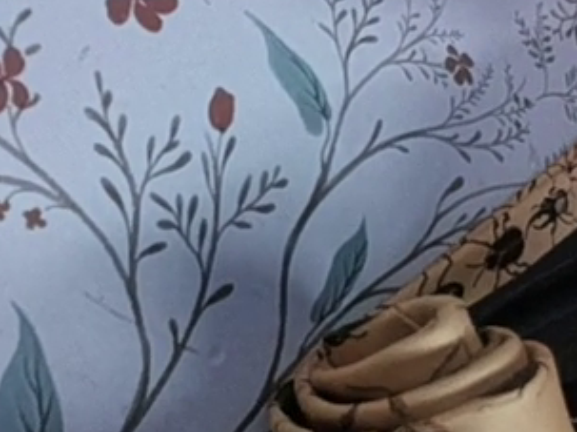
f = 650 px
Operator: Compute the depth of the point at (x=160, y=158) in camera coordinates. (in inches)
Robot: Roughly 4.8 in.
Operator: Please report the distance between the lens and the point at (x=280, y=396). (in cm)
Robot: Roughly 10.9 cm.
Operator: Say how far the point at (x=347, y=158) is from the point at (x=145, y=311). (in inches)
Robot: Roughly 2.5 in.
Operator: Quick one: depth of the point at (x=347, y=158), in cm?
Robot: Roughly 15.4 cm.
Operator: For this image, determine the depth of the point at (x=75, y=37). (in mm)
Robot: Roughly 116 mm.
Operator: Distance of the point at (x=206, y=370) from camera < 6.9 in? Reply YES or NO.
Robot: YES.
